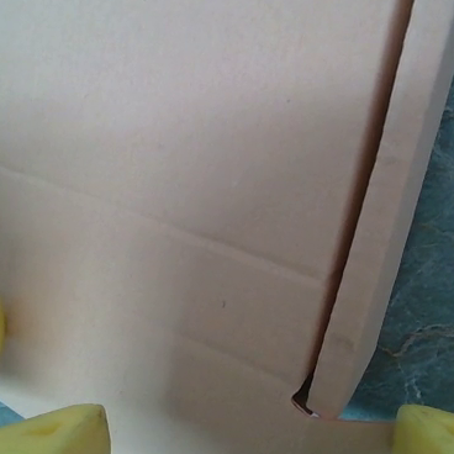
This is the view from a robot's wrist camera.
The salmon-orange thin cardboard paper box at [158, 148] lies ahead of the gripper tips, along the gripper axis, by 33 mm.
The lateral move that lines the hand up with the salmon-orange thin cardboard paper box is 20 mm left.
